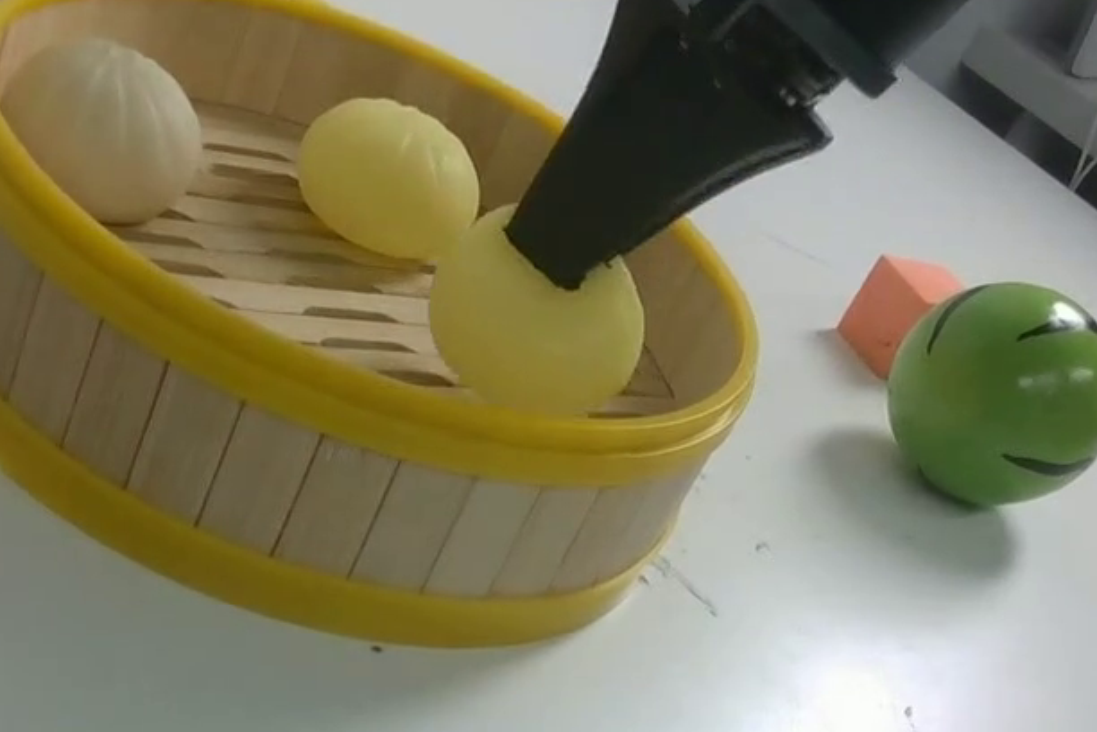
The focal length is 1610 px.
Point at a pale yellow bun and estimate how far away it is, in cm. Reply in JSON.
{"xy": [388, 176], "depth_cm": 46.6}
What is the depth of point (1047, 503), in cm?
63.0
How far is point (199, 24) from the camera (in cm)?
48.0
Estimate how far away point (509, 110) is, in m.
0.506
